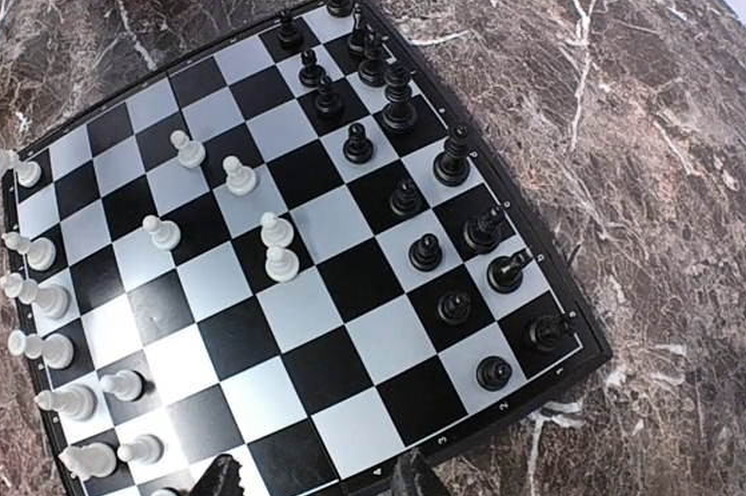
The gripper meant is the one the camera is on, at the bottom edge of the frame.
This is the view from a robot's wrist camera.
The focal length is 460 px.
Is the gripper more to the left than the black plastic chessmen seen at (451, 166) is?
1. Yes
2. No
1.

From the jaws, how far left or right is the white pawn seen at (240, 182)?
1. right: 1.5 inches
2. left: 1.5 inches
2.

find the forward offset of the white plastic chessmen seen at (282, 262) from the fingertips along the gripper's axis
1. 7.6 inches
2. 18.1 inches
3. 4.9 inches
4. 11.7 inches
3.

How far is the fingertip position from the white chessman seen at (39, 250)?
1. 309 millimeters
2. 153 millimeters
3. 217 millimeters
3.

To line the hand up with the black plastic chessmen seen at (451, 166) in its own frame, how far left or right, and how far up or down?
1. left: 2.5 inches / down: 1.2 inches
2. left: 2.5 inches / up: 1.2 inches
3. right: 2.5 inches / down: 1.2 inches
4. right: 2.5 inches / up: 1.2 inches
4.

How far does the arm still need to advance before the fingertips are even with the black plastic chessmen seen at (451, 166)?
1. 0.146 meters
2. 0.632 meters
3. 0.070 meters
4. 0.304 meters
1.

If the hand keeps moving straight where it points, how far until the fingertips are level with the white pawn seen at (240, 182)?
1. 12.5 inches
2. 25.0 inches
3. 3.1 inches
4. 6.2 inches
4.

